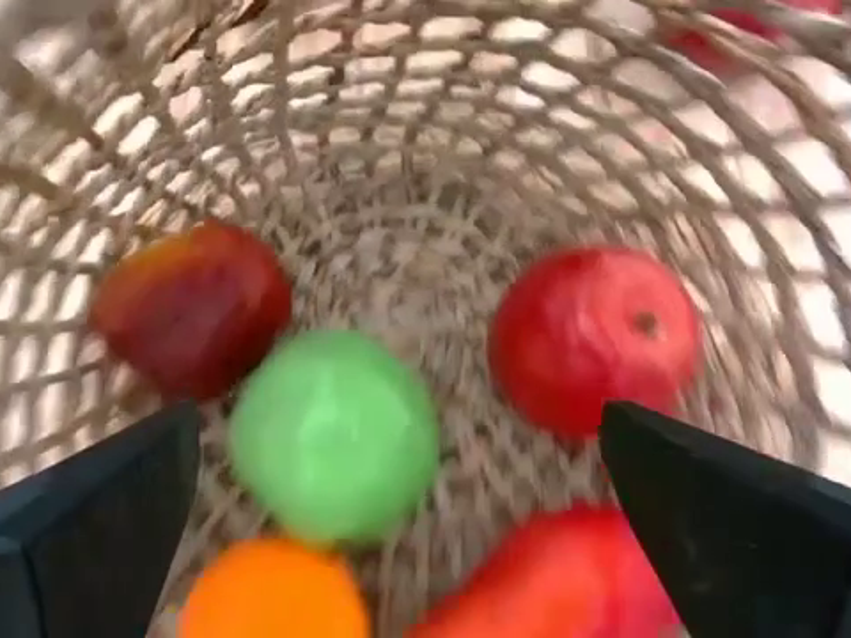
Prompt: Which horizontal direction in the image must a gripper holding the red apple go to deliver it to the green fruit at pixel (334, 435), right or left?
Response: left

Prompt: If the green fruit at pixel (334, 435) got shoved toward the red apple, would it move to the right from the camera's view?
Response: yes

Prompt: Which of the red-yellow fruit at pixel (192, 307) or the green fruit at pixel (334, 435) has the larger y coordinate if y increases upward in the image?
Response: the red-yellow fruit

